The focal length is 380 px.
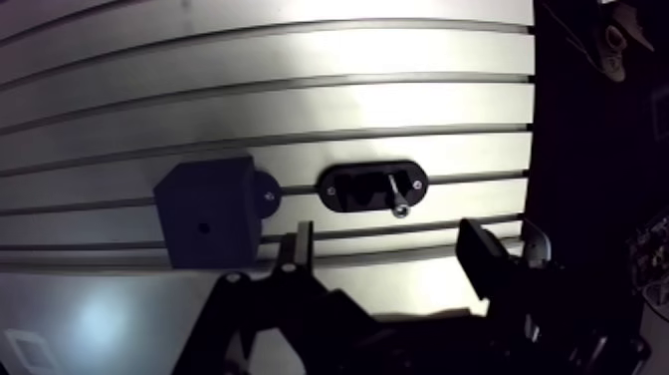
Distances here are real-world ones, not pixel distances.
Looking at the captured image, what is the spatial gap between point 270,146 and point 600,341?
11.98 inches

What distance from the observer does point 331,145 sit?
34.7 cm

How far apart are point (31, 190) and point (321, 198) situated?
33.7cm

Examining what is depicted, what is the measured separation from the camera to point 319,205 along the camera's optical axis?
14.47 inches

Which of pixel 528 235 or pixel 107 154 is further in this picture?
pixel 528 235

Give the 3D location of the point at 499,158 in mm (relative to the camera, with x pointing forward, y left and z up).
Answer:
(356, -181, 34)

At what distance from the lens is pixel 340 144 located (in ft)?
1.139

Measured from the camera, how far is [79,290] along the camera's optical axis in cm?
38.9

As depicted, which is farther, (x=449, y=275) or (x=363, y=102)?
(x=449, y=275)

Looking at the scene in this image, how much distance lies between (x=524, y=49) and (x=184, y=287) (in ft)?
1.414

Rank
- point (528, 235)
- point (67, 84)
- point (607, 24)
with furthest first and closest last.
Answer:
point (607, 24) → point (528, 235) → point (67, 84)

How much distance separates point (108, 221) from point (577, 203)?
68.74 inches

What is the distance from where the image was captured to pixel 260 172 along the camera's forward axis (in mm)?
352

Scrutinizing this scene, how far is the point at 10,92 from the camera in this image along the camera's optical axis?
0.311 meters

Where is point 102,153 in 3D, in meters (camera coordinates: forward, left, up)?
(0.342, 0.222, 0.039)

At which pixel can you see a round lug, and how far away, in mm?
[266,191], 352 mm

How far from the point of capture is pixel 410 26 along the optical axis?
12.47 inches

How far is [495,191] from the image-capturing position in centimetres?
37.0
